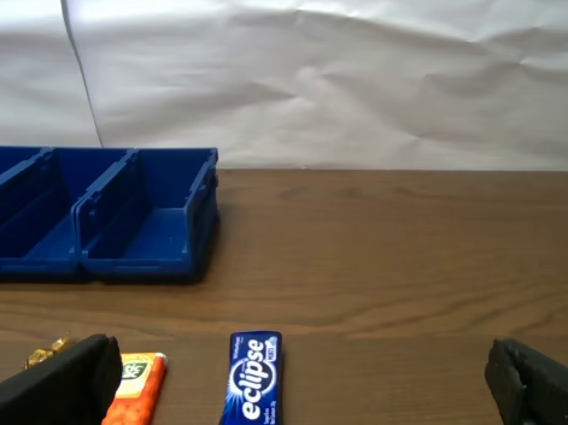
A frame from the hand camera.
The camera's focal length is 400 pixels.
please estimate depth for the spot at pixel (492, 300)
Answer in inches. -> That's 14.0 inches.
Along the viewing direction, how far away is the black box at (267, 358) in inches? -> This image doesn't seem to have a black box in it.
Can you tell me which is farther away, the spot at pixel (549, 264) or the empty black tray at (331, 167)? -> There isn't an empty black tray in this view.
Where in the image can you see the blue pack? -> (252, 382)
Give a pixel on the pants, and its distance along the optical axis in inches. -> I can't tell, because I don't see any pants.
